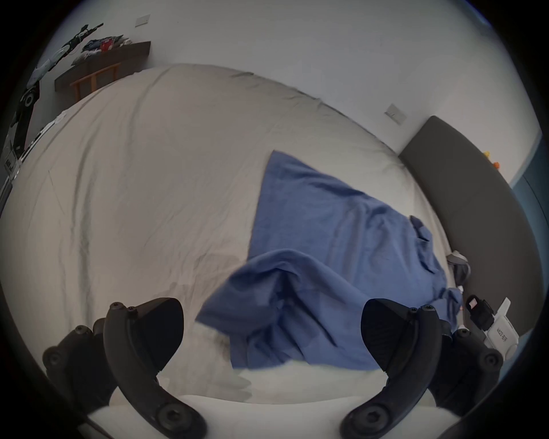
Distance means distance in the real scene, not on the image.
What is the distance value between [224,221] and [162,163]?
14.2 cm

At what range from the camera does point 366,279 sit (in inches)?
8.49

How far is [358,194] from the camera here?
1.048 ft

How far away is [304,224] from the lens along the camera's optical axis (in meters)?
0.233

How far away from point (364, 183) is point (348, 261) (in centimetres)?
27.2

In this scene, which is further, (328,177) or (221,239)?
(328,177)

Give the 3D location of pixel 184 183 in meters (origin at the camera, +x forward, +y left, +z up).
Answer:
(0.196, 0.124, 0.051)

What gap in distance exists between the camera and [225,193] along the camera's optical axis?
212 mm

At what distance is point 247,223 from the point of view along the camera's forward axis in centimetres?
20.1

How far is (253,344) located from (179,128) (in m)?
0.371

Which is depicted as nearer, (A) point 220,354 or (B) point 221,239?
(A) point 220,354

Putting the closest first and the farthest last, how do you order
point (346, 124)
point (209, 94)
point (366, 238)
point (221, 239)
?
1. point (221, 239)
2. point (366, 238)
3. point (209, 94)
4. point (346, 124)

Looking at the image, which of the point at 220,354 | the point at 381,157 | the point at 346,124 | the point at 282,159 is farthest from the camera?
the point at 346,124

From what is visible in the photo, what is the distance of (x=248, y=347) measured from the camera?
123mm

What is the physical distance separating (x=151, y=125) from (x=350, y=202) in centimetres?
44.1

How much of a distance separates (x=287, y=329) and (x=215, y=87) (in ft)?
2.407

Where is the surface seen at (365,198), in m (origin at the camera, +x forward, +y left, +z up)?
(0.315, -0.196, 0.047)

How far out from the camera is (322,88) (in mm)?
828

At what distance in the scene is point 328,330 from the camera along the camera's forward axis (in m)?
0.146

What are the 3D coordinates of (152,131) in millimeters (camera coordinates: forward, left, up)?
(227, 238, 174)

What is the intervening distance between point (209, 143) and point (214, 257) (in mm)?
211

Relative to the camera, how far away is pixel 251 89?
1.802 feet

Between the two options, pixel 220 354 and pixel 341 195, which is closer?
pixel 220 354
